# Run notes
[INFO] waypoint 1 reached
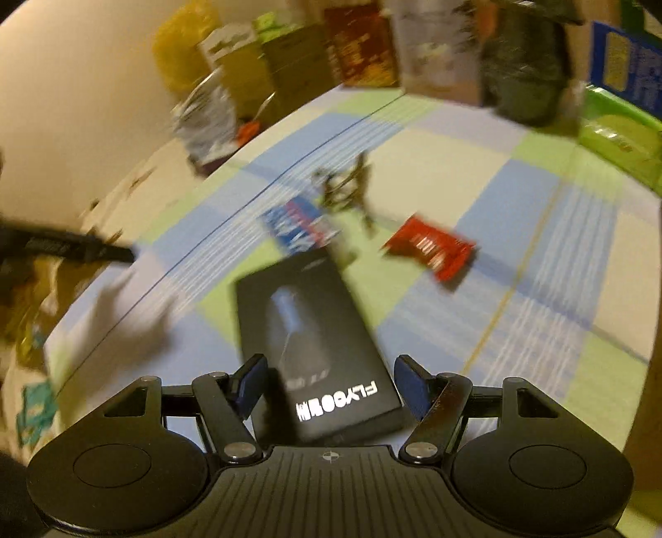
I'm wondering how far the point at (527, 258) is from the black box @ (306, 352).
7.8 inches
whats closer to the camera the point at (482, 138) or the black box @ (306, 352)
The black box @ (306, 352)
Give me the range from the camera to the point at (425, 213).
10.8 inches
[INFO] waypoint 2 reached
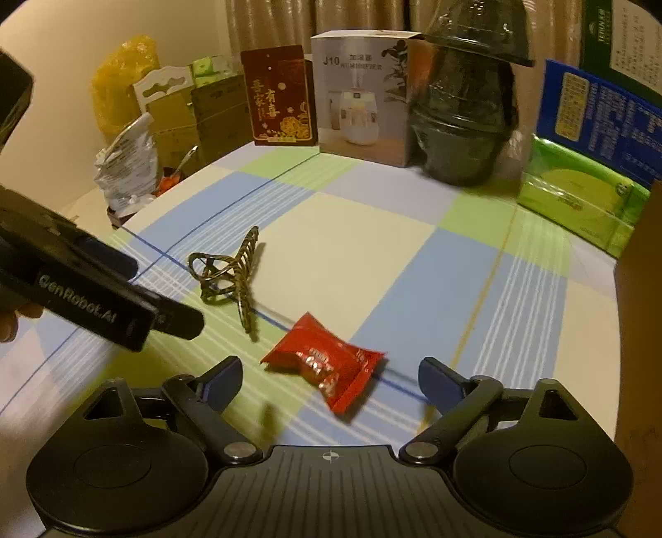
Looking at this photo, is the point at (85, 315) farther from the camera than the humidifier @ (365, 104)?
No
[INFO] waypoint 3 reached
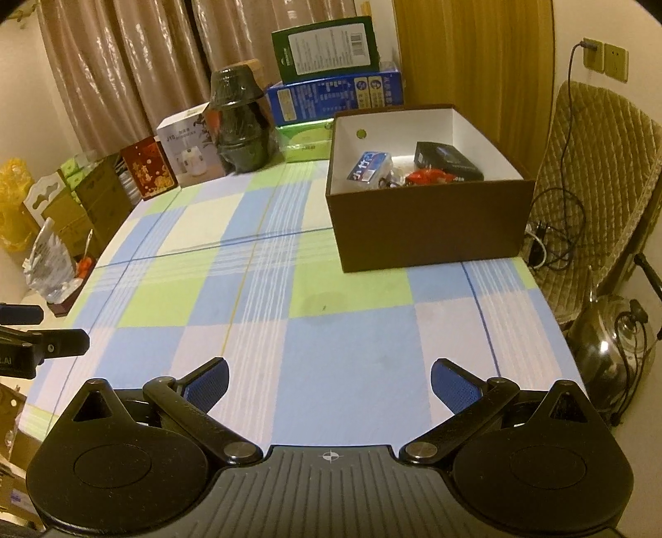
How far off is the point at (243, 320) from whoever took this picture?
15.0 inches
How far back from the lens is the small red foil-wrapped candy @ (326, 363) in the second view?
7.0 inches
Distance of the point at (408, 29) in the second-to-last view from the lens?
37.2 inches
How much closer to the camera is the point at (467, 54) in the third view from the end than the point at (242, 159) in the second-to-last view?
5.4 inches
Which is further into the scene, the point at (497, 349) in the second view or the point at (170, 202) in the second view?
The point at (170, 202) in the second view
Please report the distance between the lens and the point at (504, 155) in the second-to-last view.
12.8 inches
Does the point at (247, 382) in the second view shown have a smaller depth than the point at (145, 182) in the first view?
Yes
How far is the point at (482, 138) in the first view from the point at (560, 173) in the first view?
4.4 inches
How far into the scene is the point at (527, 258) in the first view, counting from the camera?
8.7 inches
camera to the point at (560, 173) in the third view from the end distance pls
10.5 inches
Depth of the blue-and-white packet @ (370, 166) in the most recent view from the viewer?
20.1 inches
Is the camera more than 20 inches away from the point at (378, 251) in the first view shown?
No
